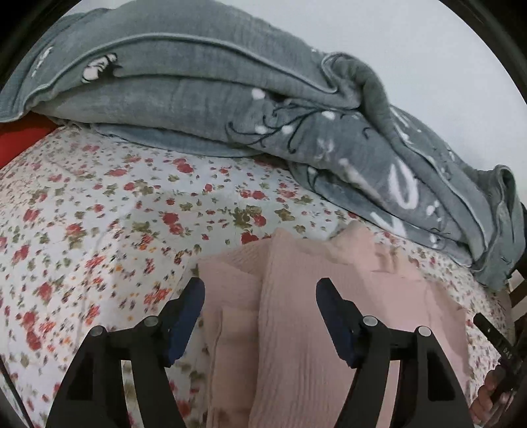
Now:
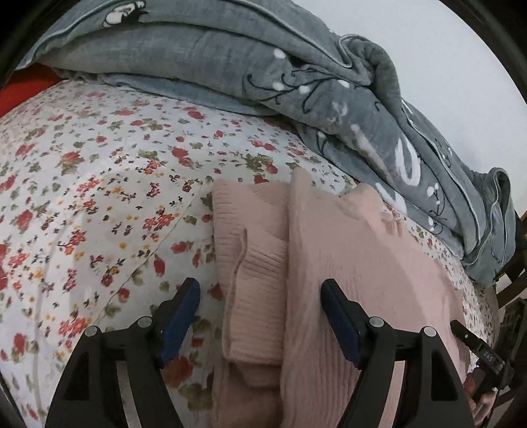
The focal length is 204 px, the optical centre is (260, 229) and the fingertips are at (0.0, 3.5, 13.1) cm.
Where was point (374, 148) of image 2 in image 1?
[365, 180]
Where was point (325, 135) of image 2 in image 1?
[316, 170]
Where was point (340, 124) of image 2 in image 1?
[328, 161]
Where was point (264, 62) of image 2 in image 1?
[243, 107]
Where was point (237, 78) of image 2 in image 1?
[220, 127]
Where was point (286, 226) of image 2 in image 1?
[259, 297]
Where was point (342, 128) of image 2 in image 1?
[330, 163]
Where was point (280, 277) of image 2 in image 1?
[253, 347]
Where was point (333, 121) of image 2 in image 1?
[321, 158]
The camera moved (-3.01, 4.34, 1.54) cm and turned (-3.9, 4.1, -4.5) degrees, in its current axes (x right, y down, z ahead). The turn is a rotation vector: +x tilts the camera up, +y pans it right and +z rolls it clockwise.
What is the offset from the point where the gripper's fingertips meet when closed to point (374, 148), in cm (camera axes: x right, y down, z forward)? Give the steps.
Match in image 1: (365, 180)
Lens distortion: too large to triangulate
Depth ≈ 25.7 cm
Right of the camera ≈ 17.3 cm
Down from the camera ≈ -12.3 cm
Offset = (right, down, depth) - fingertips = (17.3, -12.3, 25.7) - (0.0, 3.5, 13.1) = (17.3, -15.8, 12.6) cm
If I closed now, would that point be between the fingertips? no
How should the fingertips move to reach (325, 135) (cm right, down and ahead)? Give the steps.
Match in image 1: (316, 170)
Lens distortion: too large to triangulate
Depth ≈ 28.8 cm
Right of the camera ≈ 10.4 cm
Down from the camera ≈ -15.0 cm
Offset = (right, down, depth) - fingertips = (10.4, -15.0, 28.8) - (0.0, 3.5, 13.1) = (10.4, -18.5, 15.7) cm
If I closed now, would that point be between the fingertips? no
